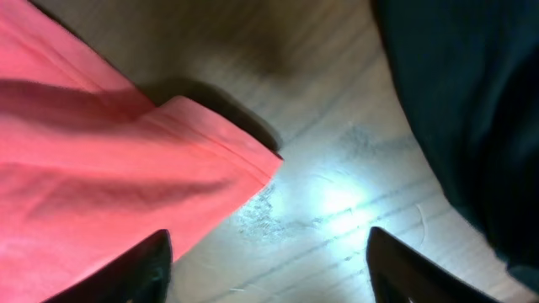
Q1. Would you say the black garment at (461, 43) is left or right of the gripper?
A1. Compared with the jaws, the black garment at (461, 43) is off to the right.

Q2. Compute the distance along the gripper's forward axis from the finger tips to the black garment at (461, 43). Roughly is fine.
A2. The remaining forward travel before the fingers are even with the black garment at (461, 43) is 0.06 m.

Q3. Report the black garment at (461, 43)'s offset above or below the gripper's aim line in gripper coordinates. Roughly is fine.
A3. The TCP, moving up or down in the gripper frame to center on the black garment at (461, 43), needs to go 0.06 m up.

